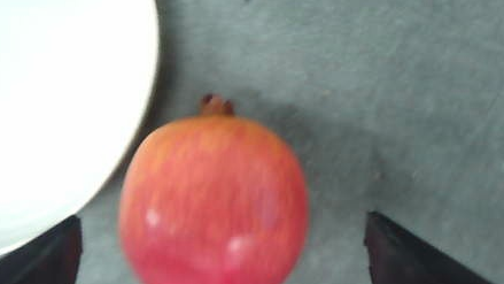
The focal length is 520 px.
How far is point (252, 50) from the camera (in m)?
0.267
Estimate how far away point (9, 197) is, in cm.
27.7
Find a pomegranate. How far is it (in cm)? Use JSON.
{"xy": [214, 216], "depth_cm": 17.9}
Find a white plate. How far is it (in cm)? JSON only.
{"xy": [4, 32], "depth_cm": 30.6}
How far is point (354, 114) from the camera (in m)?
0.246
